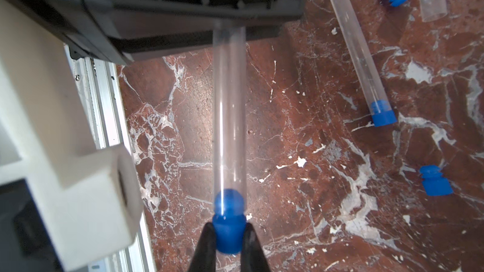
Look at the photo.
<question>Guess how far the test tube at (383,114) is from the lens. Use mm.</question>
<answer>177</answer>
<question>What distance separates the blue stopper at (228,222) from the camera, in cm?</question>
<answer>8.6</answer>
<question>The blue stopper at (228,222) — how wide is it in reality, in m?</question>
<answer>0.014</answer>
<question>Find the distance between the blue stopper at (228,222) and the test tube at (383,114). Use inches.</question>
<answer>6.6</answer>
